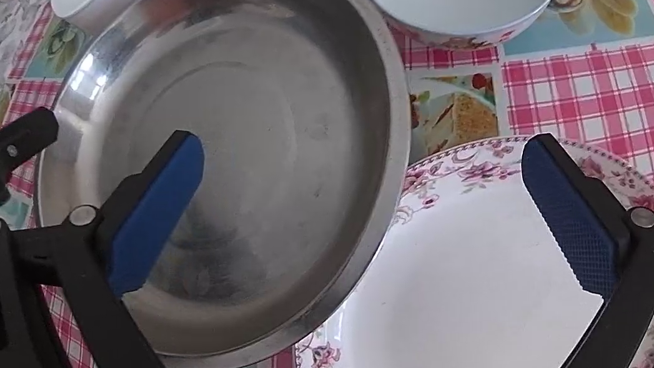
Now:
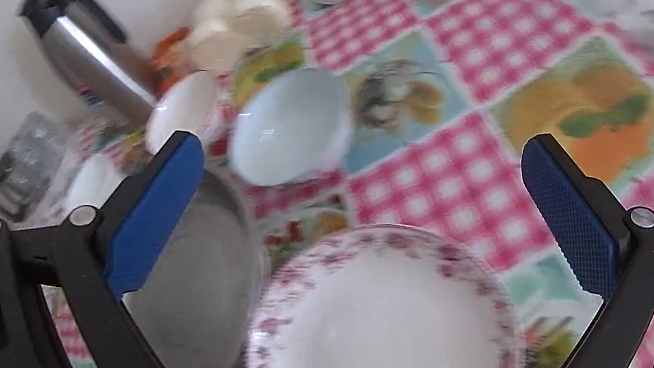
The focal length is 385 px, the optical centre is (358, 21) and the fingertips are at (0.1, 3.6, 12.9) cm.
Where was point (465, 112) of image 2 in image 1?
out of view
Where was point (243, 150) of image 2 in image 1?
out of view
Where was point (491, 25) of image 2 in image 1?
out of view
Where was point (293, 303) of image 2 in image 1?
[394, 224]
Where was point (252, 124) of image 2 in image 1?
out of view
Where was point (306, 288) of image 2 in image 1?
[420, 207]
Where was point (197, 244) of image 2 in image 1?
[259, 86]
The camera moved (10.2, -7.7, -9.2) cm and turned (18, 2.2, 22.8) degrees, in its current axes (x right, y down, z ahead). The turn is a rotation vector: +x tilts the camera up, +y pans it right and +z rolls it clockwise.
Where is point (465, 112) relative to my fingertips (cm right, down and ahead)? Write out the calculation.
Match in image 1: out of view, so can't triangulate
Estimated depth ≈ 29.2 cm
Right of the camera ≈ 8.5 cm
Down from the camera ≈ 7.2 cm
Offset = (right, down, depth) − fingertips = (8.5, 7.2, 29.2) − (0.1, 3.6, 12.9) = (8.4, 3.6, 16.3) cm
Would the fingertips close on that exact spot? no
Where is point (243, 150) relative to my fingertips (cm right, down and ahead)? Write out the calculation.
Match in image 1: out of view, so can't triangulate
Estimated depth ≈ 31.3 cm
Right of the camera ≈ -10.1 cm
Down from the camera ≈ 11.4 cm
Offset = (right, down, depth) − fingertips = (-10.1, 11.4, 31.3) − (0.1, 3.6, 12.9) = (-10.2, 7.8, 18.4) cm
Would the fingertips close on that exact spot? no
